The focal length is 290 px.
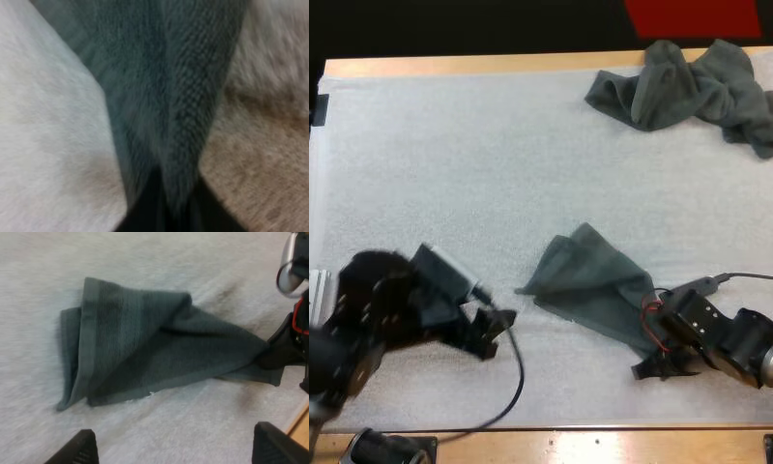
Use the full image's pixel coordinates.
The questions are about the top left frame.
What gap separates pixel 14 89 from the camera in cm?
16.3

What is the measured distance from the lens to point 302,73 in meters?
0.137

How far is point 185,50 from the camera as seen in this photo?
0.376 ft

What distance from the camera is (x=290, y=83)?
138mm

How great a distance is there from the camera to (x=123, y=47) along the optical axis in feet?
0.449

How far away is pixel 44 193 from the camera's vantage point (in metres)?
0.171

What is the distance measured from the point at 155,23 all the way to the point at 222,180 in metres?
0.076

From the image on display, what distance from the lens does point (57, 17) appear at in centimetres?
14.0

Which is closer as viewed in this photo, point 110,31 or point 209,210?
point 209,210

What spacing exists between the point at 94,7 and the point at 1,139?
9.3 centimetres

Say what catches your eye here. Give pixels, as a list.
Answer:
- cloth [169, 96]

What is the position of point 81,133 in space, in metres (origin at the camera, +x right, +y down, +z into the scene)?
(-0.042, 0.007, 0.162)

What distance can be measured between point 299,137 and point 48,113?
0.131 meters

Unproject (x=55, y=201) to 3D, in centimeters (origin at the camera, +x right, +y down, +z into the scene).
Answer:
(-5.9, 4.7, 17.1)

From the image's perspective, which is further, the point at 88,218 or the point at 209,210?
the point at 88,218

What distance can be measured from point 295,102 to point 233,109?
2.9cm

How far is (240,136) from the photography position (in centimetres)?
13.8
